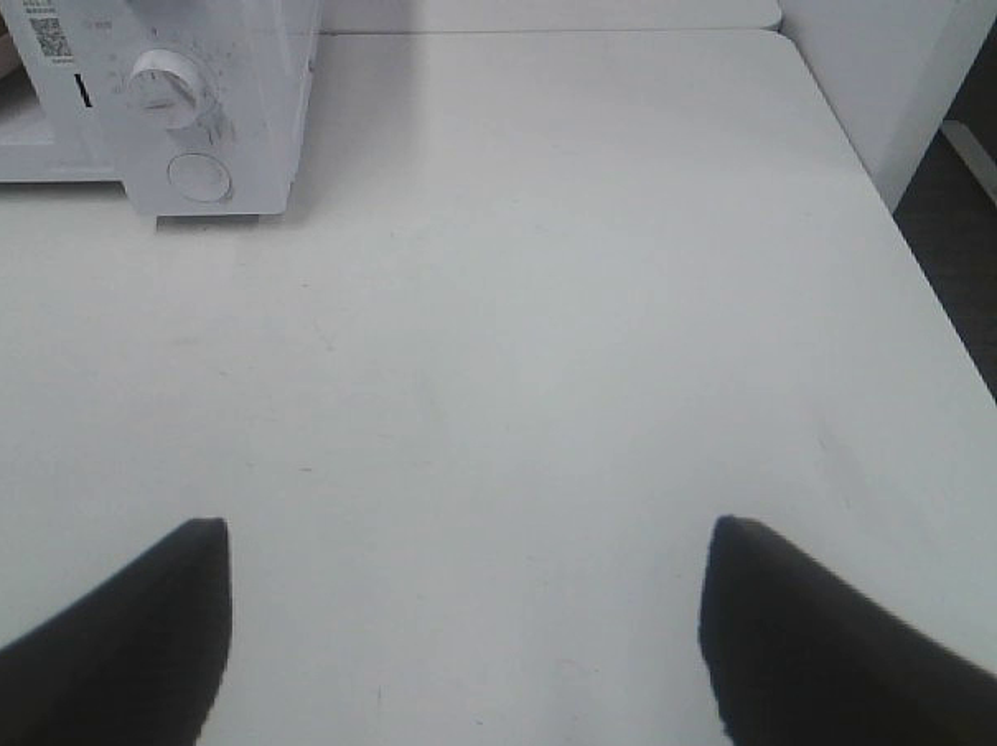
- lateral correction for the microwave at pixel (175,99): left
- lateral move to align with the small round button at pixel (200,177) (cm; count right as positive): -15.1
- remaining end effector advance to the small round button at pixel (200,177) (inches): 15.7
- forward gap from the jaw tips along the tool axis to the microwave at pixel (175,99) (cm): 35.1
